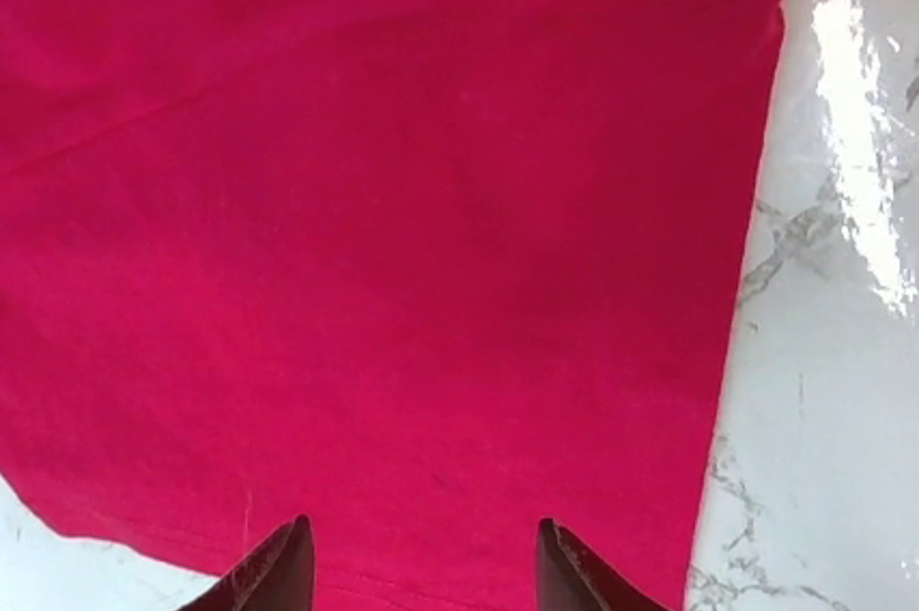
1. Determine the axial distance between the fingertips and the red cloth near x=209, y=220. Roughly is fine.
about 82 mm
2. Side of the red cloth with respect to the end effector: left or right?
left
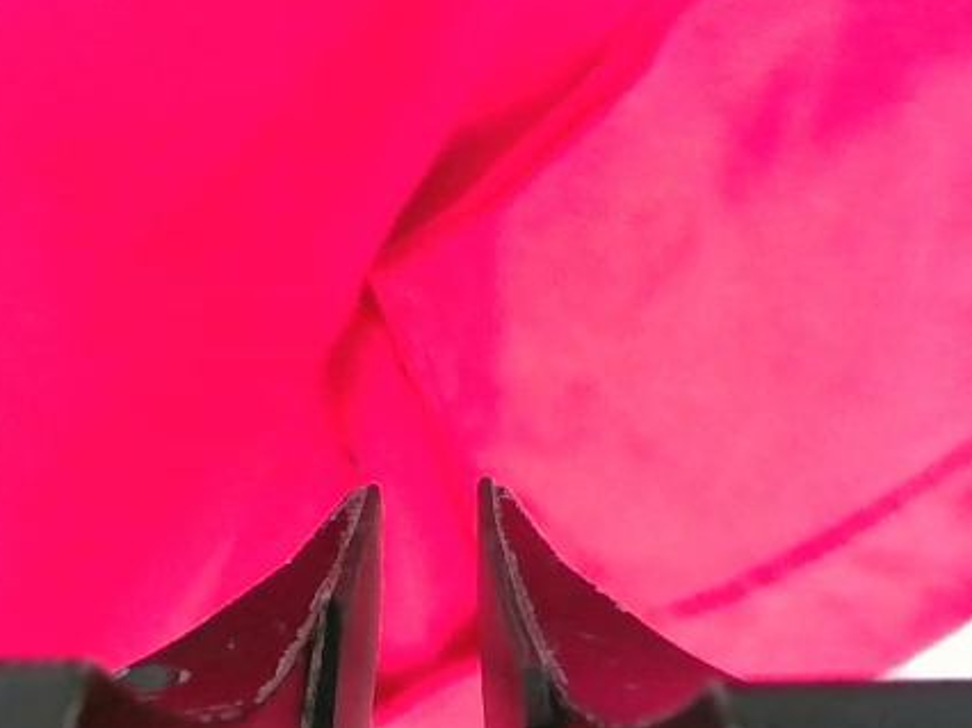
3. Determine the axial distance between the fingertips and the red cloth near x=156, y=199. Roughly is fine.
about 40 mm
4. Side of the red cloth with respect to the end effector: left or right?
left
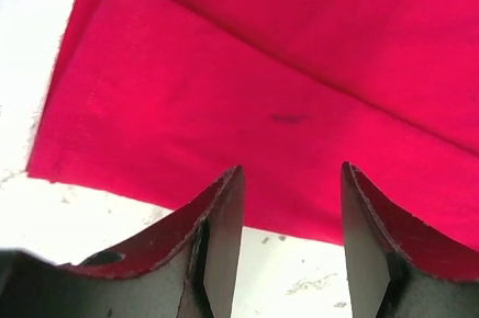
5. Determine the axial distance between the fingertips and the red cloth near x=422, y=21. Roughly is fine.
about 130 mm
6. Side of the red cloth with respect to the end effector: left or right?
right
